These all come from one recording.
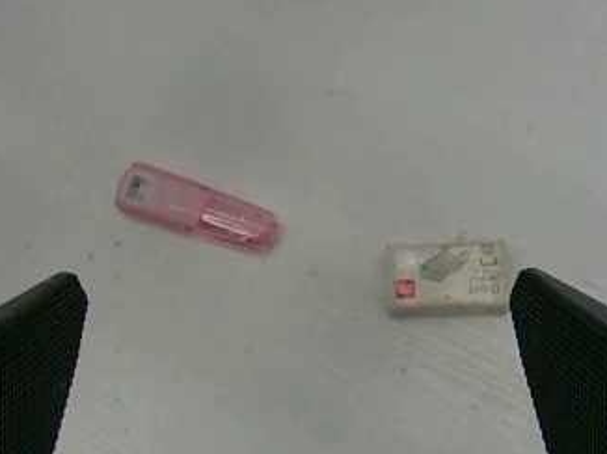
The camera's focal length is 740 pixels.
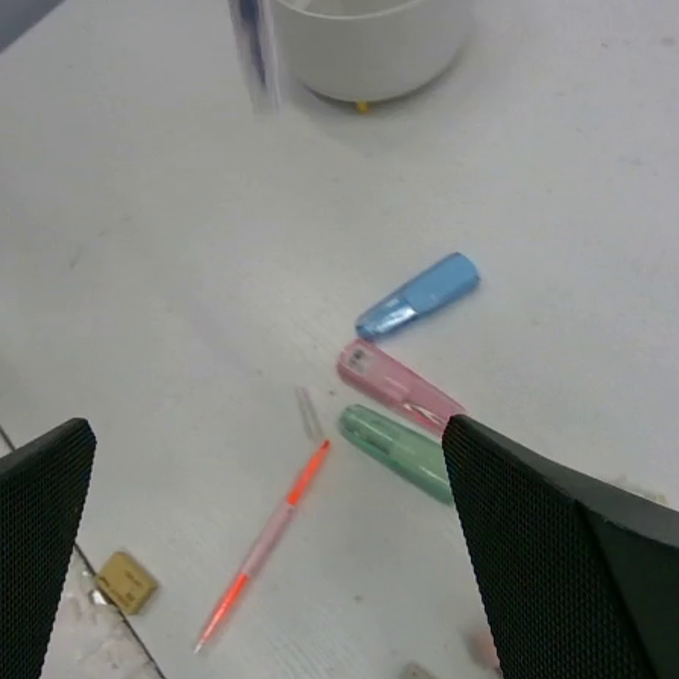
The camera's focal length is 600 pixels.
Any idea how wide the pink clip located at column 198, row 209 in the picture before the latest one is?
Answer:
2.4 cm.
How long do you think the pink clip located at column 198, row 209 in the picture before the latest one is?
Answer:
8.7 cm.
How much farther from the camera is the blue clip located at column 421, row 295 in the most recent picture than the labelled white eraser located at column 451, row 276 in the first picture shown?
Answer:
5.5 cm.
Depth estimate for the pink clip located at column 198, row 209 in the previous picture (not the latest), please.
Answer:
36.0 cm.
